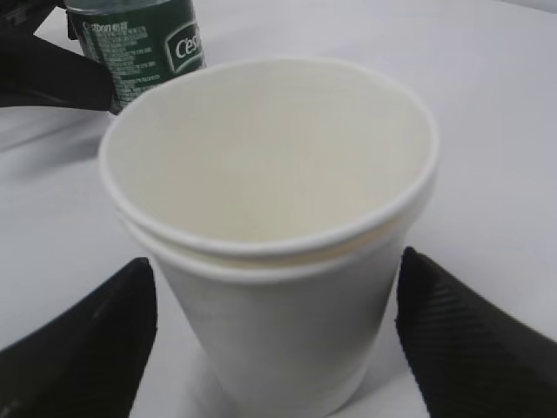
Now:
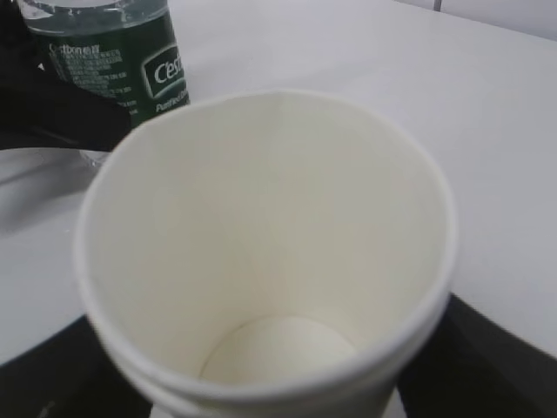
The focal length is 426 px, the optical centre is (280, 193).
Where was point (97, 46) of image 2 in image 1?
[125, 23]
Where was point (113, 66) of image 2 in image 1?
[139, 42]
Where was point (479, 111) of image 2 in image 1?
[481, 83]
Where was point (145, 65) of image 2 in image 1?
[168, 41]
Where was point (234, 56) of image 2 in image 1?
[249, 37]
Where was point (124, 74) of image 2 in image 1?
[149, 49]
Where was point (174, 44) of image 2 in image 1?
[193, 22]
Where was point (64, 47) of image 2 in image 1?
[95, 25]
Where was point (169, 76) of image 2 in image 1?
[188, 51]
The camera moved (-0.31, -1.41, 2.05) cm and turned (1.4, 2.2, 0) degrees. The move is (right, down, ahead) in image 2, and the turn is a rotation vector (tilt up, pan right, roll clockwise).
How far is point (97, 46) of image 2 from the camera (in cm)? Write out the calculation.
In image 1: (125, 23)
Lens distortion: small
With the camera's turn undone = (125, 23) rotated by (-1.4, -2.2, 0) degrees = (108, 33)
Shift in y = 33 - 46 = -13 px
Pixels from centre = 33 - 193 = -160 px
Depth = (focal length · move down - pixels from centre · move ahead) / shift = (426 · (-1.41) - (-160) · 2.05) / (-13) = (-600.66 - (-328)) / (-13) = -272.66 / (-13) = 21.0 cm
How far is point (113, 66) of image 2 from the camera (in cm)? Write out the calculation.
In image 1: (139, 42)
Lens distortion: small
With the camera's turn undone = (139, 42) rotated by (-1.4, -2.2, 0) degrees = (122, 52)
Shift in y = 52 - 66 = -14 px
Pixels from centre = 52 - 193 = -141 px
Depth = (focal length · move down - pixels from centre · move ahead) / shift = (426 · (-1.41) - (-141) · 2.05) / (-14) = (-600.66 - (-289.05)) / (-14) = -311.61 / (-14) = 22.3 cm
